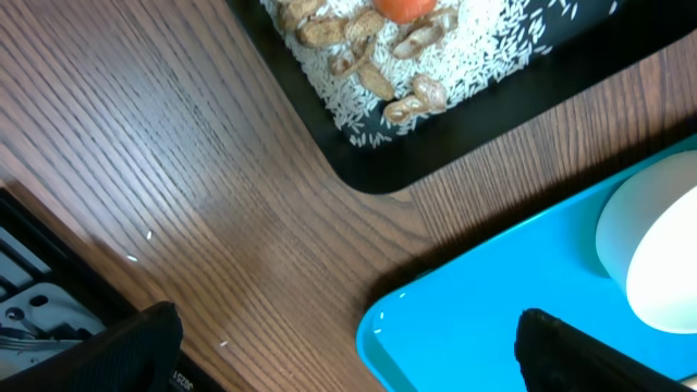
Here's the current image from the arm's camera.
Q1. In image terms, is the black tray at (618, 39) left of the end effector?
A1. no

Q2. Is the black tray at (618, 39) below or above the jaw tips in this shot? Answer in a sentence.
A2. In the shot, the black tray at (618, 39) is above the jaw tips.

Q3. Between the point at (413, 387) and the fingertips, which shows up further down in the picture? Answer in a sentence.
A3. The point at (413, 387) is further down in the picture.

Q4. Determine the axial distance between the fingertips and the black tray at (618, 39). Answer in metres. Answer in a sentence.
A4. The forward offset of the black tray at (618, 39) from the gripper's fingertips along the approach axis is 0.116 metres.

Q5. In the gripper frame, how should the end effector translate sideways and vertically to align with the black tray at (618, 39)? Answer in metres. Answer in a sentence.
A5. The in-plane displacement from the gripper axis to the black tray at (618, 39) amounts to 0.131 metres right and 0.066 metres up.

